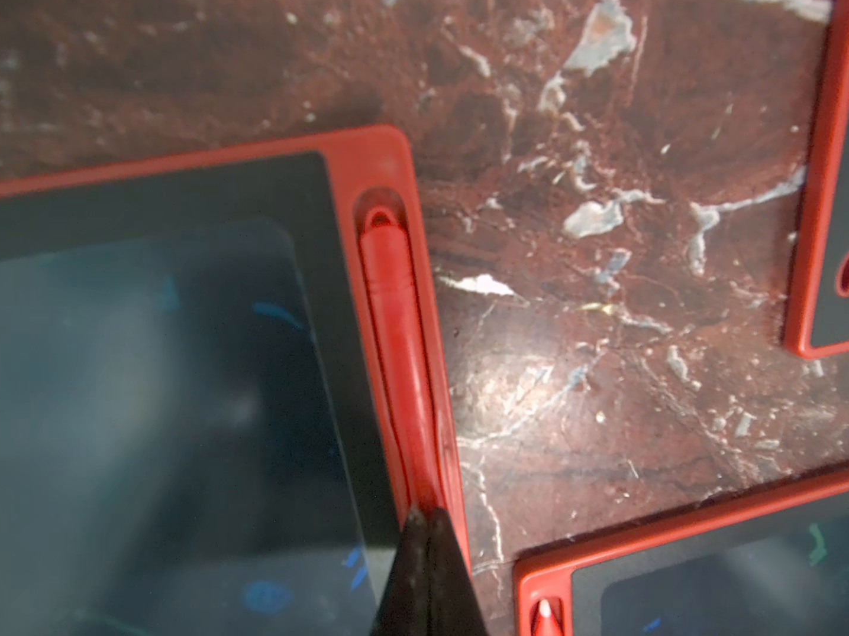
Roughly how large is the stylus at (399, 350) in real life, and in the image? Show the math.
True span ≈ 6.5 cm
Edges: (379, 206), (422, 509)
Span in the image = √((422 − 379)² + (509 − 206)²) = 306 px
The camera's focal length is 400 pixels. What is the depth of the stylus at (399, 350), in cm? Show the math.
Distance from the camera = focal length × true span / span in the image = 400 × 6.5 / 306 = 8.5 cm
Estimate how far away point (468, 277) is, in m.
0.084
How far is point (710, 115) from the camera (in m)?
0.082
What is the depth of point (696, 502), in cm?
11.5
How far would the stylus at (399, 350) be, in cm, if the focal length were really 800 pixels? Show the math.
Distance from the camera = focal length × true span / span in the image = 800 × 6.5 / 306 = 17.0 cm
